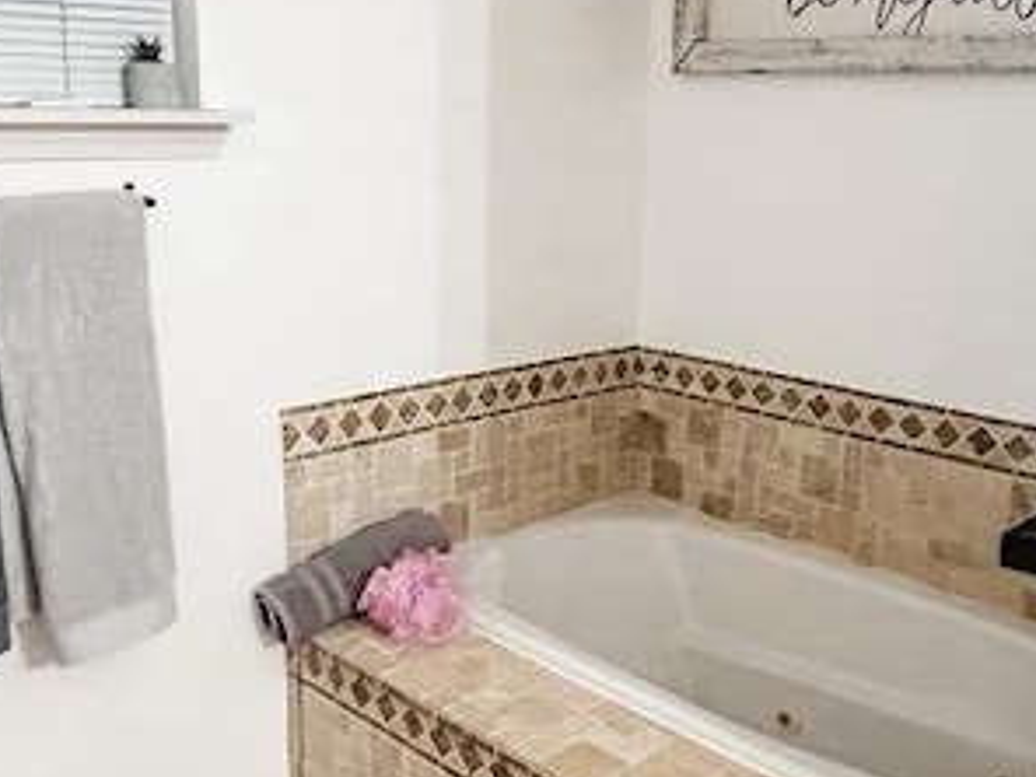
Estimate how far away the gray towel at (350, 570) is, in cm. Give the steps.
Endpoints: (261, 628), (440, 520)
Real size ≈ 39.4 cm
Apparent size = sqrt((440 - 261)^2 + (628 - 520)^2) = 209 px
Focal length ≈ 1230 px
Distance = focal length * real size / apparent size = 1230 * 39.4 / 209 = 231.9 cm
